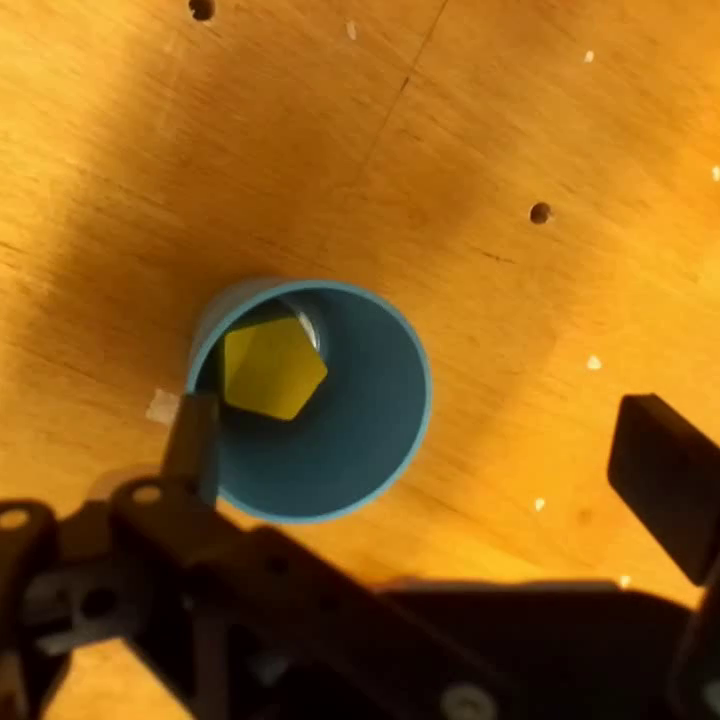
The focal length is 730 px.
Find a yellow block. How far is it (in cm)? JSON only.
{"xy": [274, 368], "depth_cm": 27.3}
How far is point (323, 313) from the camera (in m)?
0.291
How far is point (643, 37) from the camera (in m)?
0.313
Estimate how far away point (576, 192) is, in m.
0.324
